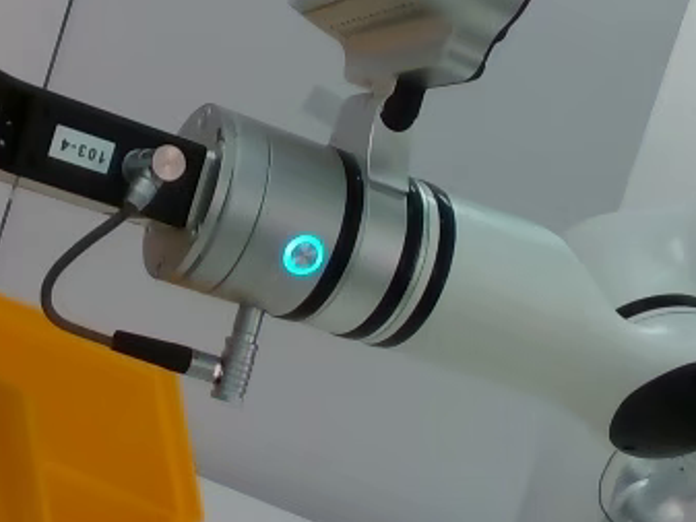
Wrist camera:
> From the camera, how far is the spot at pixel x=550, y=485?
2319mm
> I'd like the distance from the camera to the spot at pixel x=112, y=238.
863mm
> Work out how far the spot at pixel x=531, y=13 is from the camera's viewpoint.
815mm
> How far back from the lens is the spot at pixel x=350, y=463?
839mm
> Is the camera more than 450mm away from the spot at pixel x=15, y=203?
yep
> What distance separates the spot at pixel x=112, y=238 from the spot at pixel x=531, y=13?
319mm
> How far does the spot at pixel x=374, y=459 lie from the point of view of this shot?
837mm
